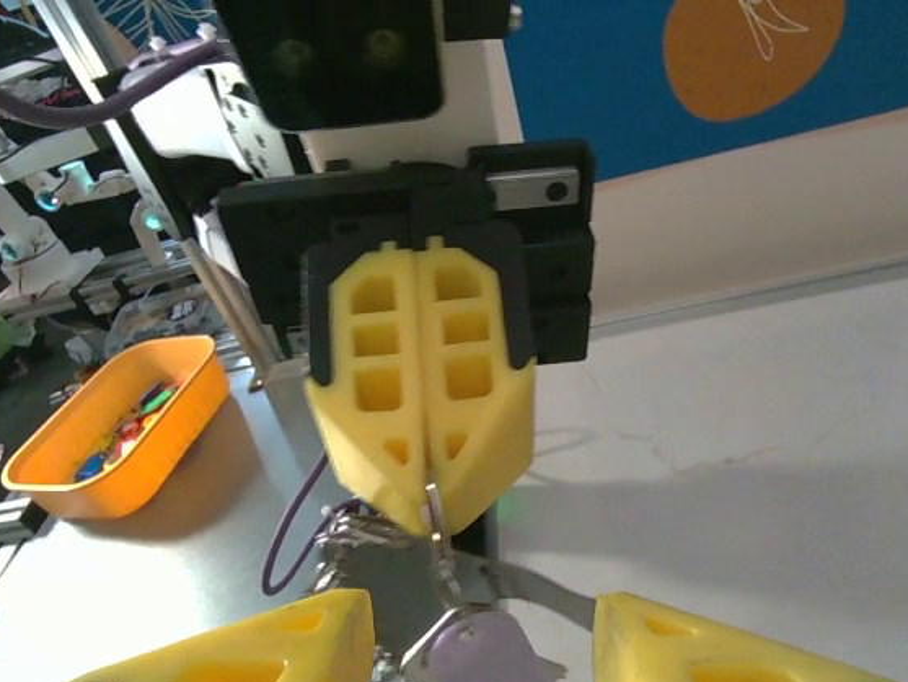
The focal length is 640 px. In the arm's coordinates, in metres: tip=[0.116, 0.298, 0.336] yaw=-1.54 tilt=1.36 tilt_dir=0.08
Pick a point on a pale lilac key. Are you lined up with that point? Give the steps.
Pale lilac key: at (483, 661)
Spot straight below the gripper: below the image
Gap right in the image ≈ -0.010 m
Gap up in the image ≈ 0.018 m
Image right, in the arm's axes = (cos(yaw), sin(yaw)) = (cos(-1.54), sin(-1.54)) = (0.031, -1.000)
Image up, in the arm's axes = (-sin(yaw), cos(yaw)) = (1.000, 0.031)
Move = gap right · image right + gap up · image up = -0.010 · (0.031, -1.000) + 0.018 · (1.000, 0.031) = (0.018, 0.011) m
Goal = tip + move = (0.116, 0.298) + (0.018, 0.011) = (0.134, 0.309) m
Length of the move = √(0.018² + 0.011²) = 0.021 m
Lined up (within 0.02 m)? 0.021 ≥ 0.02, so no
